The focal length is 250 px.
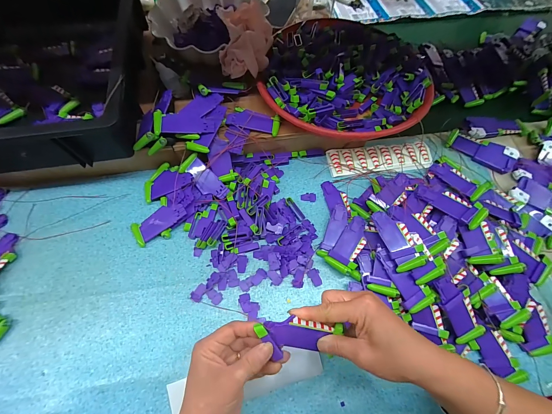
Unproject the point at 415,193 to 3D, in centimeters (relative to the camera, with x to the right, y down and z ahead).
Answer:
(22.8, -2.2, 41.0)

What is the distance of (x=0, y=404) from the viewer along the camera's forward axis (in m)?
0.312

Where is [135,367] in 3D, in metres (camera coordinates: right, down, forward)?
(-0.186, 0.212, 0.332)

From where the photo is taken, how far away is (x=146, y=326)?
35.4 cm

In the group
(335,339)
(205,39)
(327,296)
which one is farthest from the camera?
(205,39)

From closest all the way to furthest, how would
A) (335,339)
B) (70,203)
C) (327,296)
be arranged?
(335,339), (327,296), (70,203)

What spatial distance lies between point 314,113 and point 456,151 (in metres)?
0.307

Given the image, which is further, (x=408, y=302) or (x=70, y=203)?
(x=70, y=203)

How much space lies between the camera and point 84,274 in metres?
0.380

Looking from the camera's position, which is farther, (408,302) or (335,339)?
(408,302)

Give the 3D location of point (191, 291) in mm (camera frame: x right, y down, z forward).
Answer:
(-126, 126, 375)

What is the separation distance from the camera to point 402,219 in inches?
15.01

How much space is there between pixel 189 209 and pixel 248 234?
107mm

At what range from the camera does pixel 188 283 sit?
379mm

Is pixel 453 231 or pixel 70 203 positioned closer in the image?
pixel 453 231

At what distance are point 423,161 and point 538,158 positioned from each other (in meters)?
0.232

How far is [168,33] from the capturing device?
1.644 ft

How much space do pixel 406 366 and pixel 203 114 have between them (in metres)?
0.421

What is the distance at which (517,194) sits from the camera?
0.434 metres

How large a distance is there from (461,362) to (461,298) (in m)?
0.125

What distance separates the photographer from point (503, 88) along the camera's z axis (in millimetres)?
561

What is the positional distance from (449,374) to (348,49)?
51.3 centimetres

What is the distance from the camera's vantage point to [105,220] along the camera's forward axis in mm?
418
